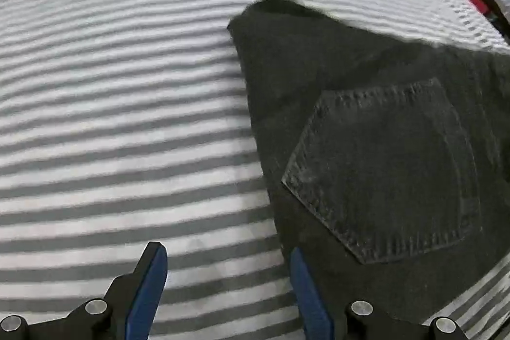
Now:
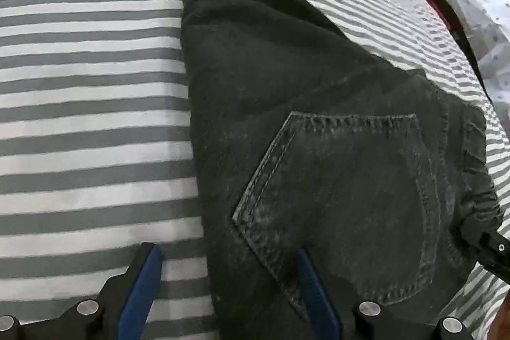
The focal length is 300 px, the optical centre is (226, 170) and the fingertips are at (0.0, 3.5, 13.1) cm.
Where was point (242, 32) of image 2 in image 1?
[279, 42]
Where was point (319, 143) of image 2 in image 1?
[349, 115]
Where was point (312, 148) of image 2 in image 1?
[343, 120]
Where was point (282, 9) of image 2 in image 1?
[309, 15]
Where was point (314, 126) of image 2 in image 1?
[343, 101]
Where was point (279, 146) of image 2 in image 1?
[314, 122]
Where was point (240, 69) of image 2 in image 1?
[280, 69]
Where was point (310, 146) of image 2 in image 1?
[341, 118]
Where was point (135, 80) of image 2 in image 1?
[203, 99]
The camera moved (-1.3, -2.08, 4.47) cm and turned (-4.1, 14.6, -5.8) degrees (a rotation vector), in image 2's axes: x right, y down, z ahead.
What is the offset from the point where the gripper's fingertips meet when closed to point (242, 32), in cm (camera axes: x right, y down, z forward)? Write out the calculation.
Same point in image 1: (279, 42)
Lens distortion: too large to triangulate
Depth by eye ~ 15.8 cm
Right of the camera ~ 0.9 cm
Down from the camera ~ -7.9 cm
From the fingertips = (right, down, depth) - fingertips = (0.9, -7.9, 15.8) - (0.0, 3.5, 13.1) = (0.9, -11.4, 2.7) cm
Between the fingers? no
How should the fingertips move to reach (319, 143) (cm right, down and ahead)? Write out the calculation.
Same point in image 1: (349, 115)
Lens distortion: too large to triangulate
Depth by eye ~ 14.3 cm
Right of the camera ~ 4.6 cm
Down from the camera ~ -1.3 cm
From the fingertips = (right, down, depth) - fingertips = (4.6, -1.3, 14.3) - (0.0, 3.5, 13.1) = (4.6, -4.8, 1.2) cm
Between the fingers? no
